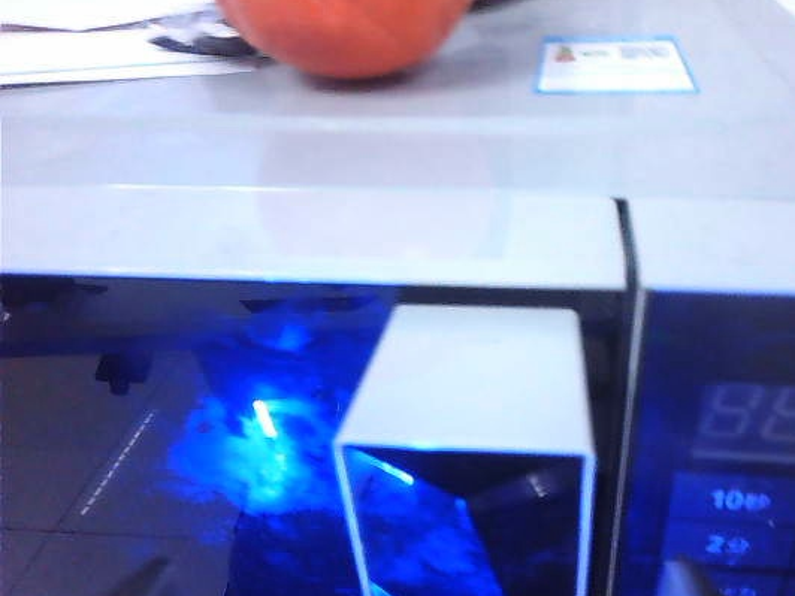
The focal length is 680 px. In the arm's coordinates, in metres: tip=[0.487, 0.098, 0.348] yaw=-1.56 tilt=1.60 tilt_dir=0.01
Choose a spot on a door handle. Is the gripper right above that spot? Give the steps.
Door handle: at (463, 466)
Spot straight below the gripper: (423, 563)
Offset right in the picture ~ 0.006 m
Offset up in the picture ~ 0.005 m
Picture right, in the arm's axes = (cos(yaw), sin(yaw)) = (cos(-1.56), sin(-1.56)) = (0.011, -1.000)
Picture up, in the arm's axes = (-sin(yaw), cos(yaw)) = (1.000, 0.011)
Move = offset right * picture right + offset up * picture up = 0.006 * (0.011, -1.000) + 0.005 * (1.000, 0.011) = (0.005, -0.006) m
Target = tip + move = (0.487, 0.098) + (0.005, -0.006) = (0.492, 0.092) m
Distance to move = sqrt(0.005**2 + (-0.006)**2) = 0.008 m
Lined up (within 0.02 m)? 0.008 < 0.02, so yes
